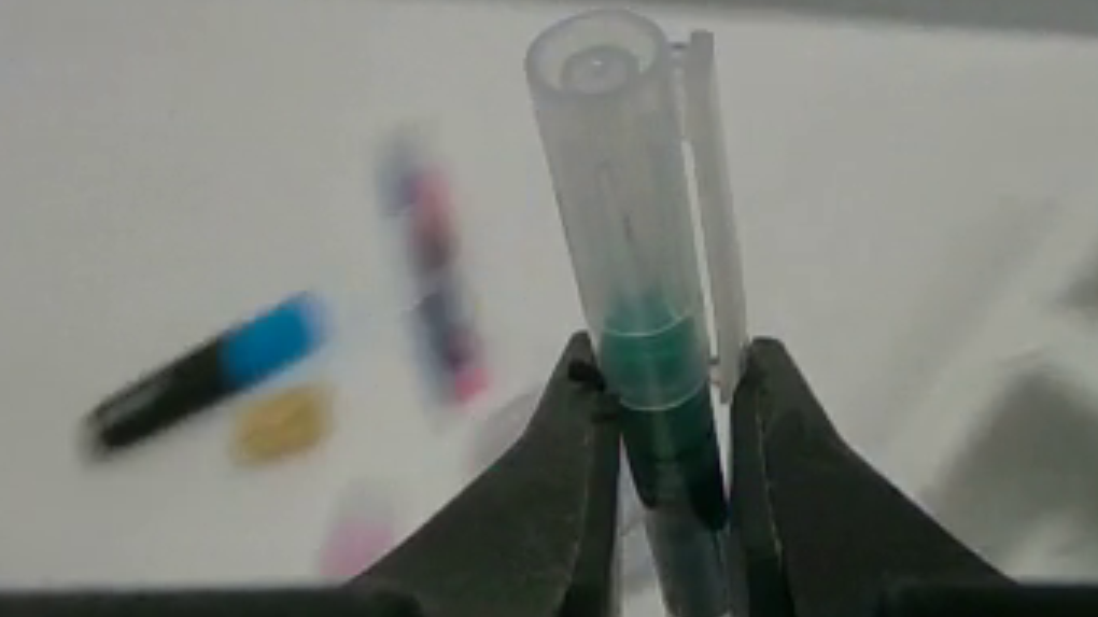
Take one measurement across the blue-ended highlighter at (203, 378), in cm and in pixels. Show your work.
True span ≈ 10.9 cm
Edges: (88, 442), (325, 311)
Span in the image = √((325 - 88)² + (442 - 311)²) = 271 px
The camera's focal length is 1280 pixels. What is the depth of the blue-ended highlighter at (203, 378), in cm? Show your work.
Depth = focal length × true span / span in the image = 1280 × 10.9 / 271 = 51.5 cm
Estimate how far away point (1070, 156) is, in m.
0.465
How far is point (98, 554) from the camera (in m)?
0.498
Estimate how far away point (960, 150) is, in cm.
48.1
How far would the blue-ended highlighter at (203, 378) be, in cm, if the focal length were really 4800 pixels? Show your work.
Depth = focal length × true span / span in the image = 4800 × 10.9 / 271 = 193.1 cm
